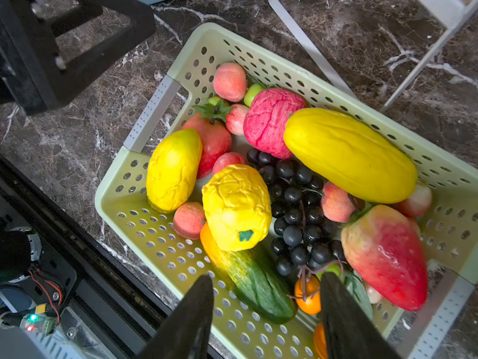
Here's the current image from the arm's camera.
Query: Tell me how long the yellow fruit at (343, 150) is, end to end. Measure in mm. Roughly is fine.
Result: The longest measurement of the yellow fruit at (343, 150) is around 114 mm.
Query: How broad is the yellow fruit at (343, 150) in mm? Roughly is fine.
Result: To grasp the yellow fruit at (343, 150), the gripper must open about 51 mm.
